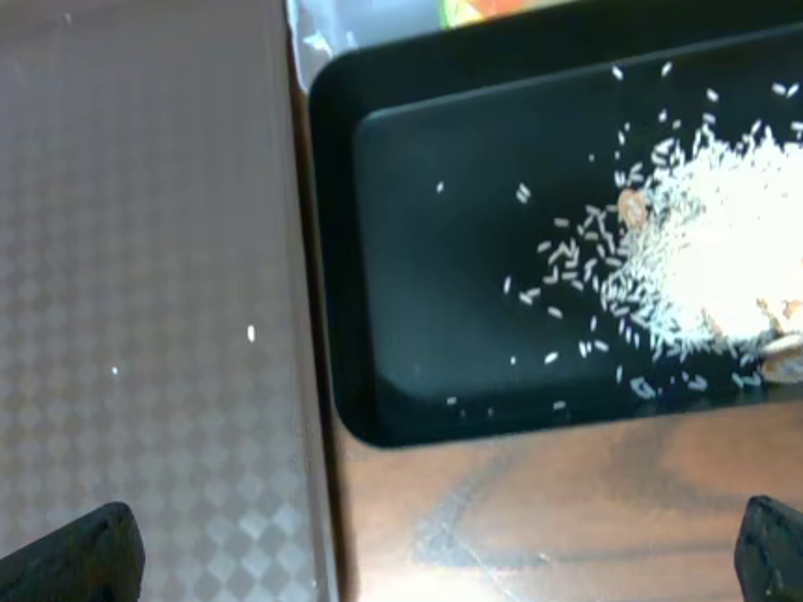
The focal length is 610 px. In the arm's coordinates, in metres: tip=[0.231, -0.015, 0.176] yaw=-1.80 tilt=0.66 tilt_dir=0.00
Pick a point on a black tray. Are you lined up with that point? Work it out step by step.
Black tray: at (476, 110)
Spot straight below the gripper: (502, 496)
Gap right in the image ≈ -0.009 m
Gap up in the image ≈ 0.191 m
Image right, in the arm's axes = (cos(yaw), sin(yaw)) = (cos(-1.80), sin(-1.80)) = (-0.227, -0.974)
Image up, in the arm's axes = (-sin(yaw), cos(yaw)) = (0.974, -0.227)
Move = gap right * image right + gap up * image up = -0.009 * (-0.227, -0.974) + 0.191 * (0.974, -0.227) = (0.188, -0.035) m
New position = tip + move = (0.231, -0.015) + (0.188, -0.035) = (0.419, -0.050) m
Distance to move = sqrt(0.188^2 + (-0.035)^2) = 0.191 m
Lined up (within 0.02 m)? 0.191 >= 0.02, so no
